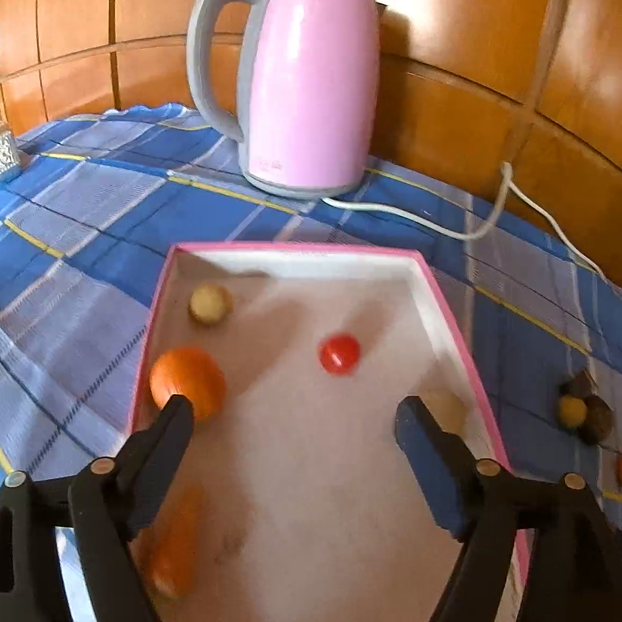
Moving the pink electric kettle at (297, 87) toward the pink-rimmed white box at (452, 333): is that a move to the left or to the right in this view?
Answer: Right.
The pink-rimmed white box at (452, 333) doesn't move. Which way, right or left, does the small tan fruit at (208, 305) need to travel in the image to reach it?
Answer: Right.
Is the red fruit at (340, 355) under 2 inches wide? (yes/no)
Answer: Yes.
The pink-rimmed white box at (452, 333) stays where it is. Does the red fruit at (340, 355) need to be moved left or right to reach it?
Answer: Right.
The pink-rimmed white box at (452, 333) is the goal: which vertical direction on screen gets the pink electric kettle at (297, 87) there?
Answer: Down.
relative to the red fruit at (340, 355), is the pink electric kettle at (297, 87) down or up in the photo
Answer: Up.
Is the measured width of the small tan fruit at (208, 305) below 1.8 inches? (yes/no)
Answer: Yes.
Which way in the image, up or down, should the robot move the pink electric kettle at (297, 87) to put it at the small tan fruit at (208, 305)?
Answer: Down.
